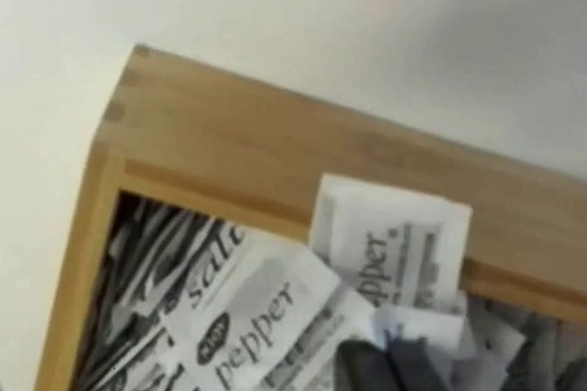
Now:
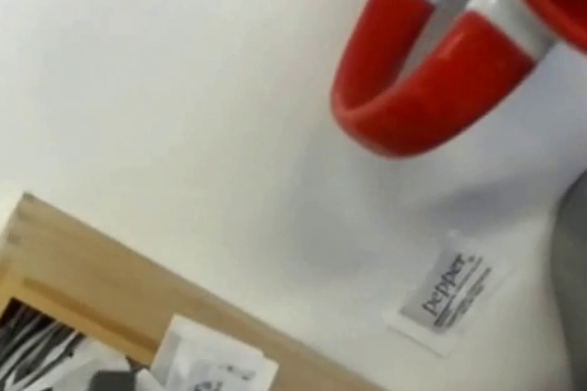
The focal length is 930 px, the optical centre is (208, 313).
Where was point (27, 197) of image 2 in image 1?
[139, 50]
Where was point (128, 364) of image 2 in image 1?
[284, 243]
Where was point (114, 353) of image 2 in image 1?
[263, 234]
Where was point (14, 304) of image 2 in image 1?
[127, 196]
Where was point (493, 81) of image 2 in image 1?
out of view
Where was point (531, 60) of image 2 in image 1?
out of view
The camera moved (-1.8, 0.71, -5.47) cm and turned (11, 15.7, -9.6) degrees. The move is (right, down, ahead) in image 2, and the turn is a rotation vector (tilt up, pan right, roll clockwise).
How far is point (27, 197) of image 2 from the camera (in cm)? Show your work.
In image 1: (139, 50)
Lens distortion: small
With the camera's turn undone = (139, 50) rotated by (-11, -15.7, 9.6) degrees = (-89, 197)
Disparity in x = -89 - 27 = -116 px
Pixels from centre = -89 - 208 = -297 px
Depth = (focal length * move right - pixels from centre * move ahead) / disparity = (930 * (-1.8) - (-297) * (-5.47)) / (-116) = (-1674 - 1624.59) / (-116) = -3298.59 / (-116) = 28.4 cm
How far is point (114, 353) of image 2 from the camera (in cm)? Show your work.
In image 1: (263, 234)
Lens distortion: small
With the camera's turn undone = (263, 234) rotated by (-11, -15.7, 9.6) degrees = (3, 402)
Disparity in x = 3 - 114 = -111 px
Pixels from centre = 3 - 208 = -205 px
Depth = (focal length * move right - pixels from centre * move ahead) / disparity = (930 * (-1.8) - (-205) * (-5.47)) / (-111) = (-1674 - 1121.35) / (-111) = -2795.35 / (-111) = 25.2 cm
